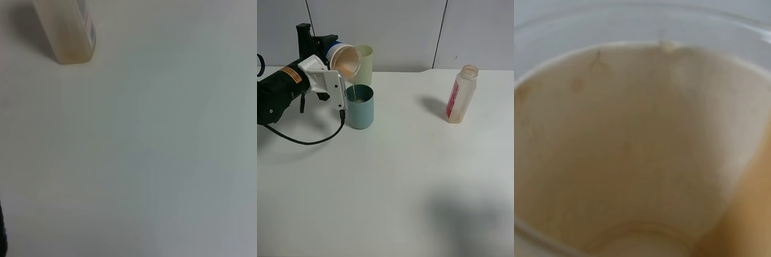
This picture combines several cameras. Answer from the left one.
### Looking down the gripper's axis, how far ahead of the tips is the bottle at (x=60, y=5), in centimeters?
35.2 cm

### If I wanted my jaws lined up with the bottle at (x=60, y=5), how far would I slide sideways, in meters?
left by 0.118 m

